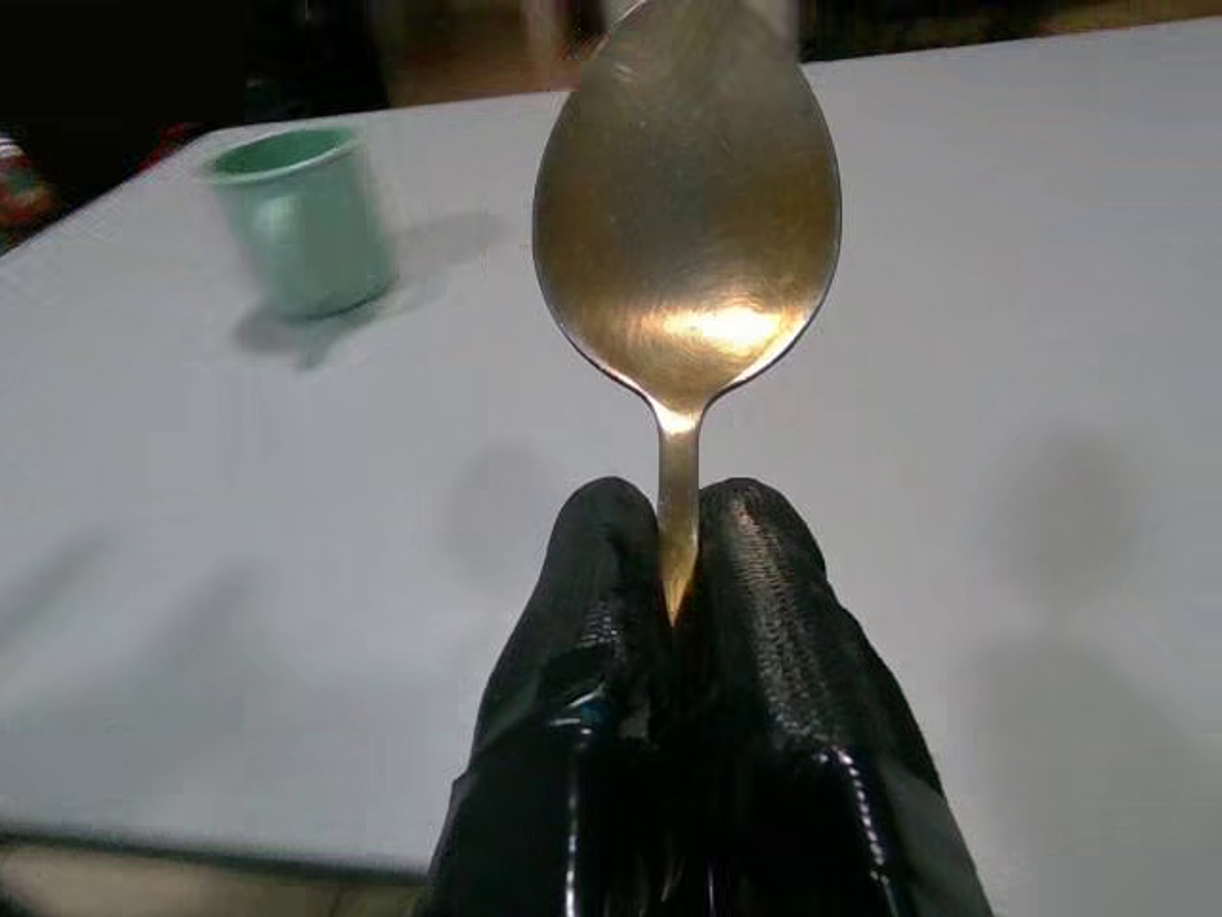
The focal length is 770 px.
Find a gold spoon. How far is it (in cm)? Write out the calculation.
Location: (688, 211)
Edges: (550, 311), (818, 311)
Size in pixels = 818 - 550 = 268 px
Real size ≈ 3.9 cm
Distance = focal length · real size / size in pixels = 770 · 3.9 / 268 = 11.2 cm
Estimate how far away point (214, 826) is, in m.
0.198
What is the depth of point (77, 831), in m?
0.204
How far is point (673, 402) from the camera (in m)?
0.111
